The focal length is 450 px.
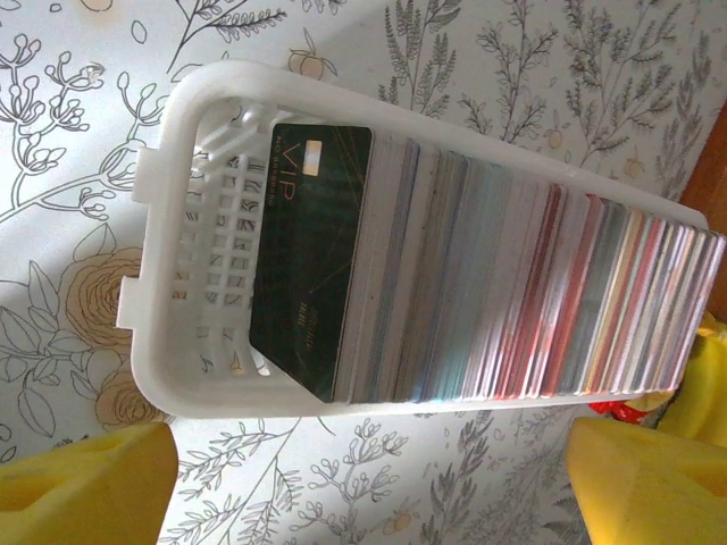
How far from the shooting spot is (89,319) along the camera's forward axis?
0.153 meters

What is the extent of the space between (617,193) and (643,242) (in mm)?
24

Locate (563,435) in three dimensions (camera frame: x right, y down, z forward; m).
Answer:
(0.133, 0.110, 0.296)

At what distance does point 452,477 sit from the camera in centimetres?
25.7

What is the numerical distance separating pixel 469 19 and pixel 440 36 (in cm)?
1.7

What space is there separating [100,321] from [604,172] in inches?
10.13

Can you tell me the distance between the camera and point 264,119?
161 millimetres

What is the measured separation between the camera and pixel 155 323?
12.2 centimetres

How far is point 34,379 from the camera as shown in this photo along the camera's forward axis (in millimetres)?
150

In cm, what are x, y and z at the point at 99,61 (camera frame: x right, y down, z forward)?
(-8.3, -6.5, 13.6)

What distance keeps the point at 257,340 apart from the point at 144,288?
0.060 m

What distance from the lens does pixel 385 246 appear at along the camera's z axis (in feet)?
0.436

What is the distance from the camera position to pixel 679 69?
25.4cm

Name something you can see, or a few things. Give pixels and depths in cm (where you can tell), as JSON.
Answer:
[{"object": "credit cards", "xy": [511, 295], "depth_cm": 16.0}, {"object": "white tray", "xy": [182, 227]}]

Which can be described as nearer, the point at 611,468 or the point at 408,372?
the point at 611,468

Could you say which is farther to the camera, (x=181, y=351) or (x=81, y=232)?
(x=181, y=351)

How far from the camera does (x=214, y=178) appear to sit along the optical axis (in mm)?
158

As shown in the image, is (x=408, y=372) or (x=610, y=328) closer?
(x=408, y=372)
